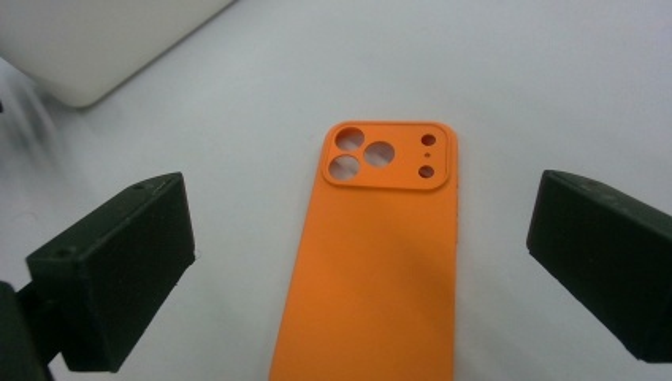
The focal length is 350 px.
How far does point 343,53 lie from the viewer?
0.832 feet

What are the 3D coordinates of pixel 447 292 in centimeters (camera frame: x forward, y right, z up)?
(14.7, 4.8, -4.4)

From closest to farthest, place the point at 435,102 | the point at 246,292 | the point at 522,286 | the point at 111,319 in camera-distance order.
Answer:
1. the point at 111,319
2. the point at 522,286
3. the point at 246,292
4. the point at 435,102

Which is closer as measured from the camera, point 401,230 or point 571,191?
point 571,191

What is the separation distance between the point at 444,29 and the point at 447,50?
2.2 centimetres

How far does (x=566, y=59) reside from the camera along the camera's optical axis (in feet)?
0.689

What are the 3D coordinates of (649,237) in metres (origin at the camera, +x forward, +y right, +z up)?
(0.062, 0.057, -0.008)

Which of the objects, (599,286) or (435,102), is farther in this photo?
(435,102)

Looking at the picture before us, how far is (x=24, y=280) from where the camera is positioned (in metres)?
0.209

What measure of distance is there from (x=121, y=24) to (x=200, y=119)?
3.83 inches

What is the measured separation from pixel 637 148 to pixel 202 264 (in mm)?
235

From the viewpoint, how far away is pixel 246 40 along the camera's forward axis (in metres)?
0.286

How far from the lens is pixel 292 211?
0.195 m

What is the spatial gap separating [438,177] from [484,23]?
0.459 feet

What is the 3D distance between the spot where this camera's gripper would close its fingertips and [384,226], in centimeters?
5.8

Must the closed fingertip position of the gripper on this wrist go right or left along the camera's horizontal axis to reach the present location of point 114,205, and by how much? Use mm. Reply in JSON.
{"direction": "left", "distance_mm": 55}

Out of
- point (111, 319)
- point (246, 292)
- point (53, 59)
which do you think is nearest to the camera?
point (111, 319)

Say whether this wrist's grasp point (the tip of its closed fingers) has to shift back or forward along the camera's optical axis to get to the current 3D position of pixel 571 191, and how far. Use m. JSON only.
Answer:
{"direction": "back", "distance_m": 0.036}

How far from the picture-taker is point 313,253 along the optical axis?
0.551 ft

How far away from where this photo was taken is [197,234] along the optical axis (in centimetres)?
20.0

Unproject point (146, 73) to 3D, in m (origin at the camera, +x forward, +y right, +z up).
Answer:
(0.290, -0.160, 0.098)

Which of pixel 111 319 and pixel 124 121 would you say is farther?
pixel 124 121

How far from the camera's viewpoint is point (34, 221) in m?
0.232

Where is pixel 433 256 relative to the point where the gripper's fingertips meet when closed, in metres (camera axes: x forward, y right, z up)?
(0.044, 0.036, -0.023)

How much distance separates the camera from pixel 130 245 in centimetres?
6.6

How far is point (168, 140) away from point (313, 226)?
139mm

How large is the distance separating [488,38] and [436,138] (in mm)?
101
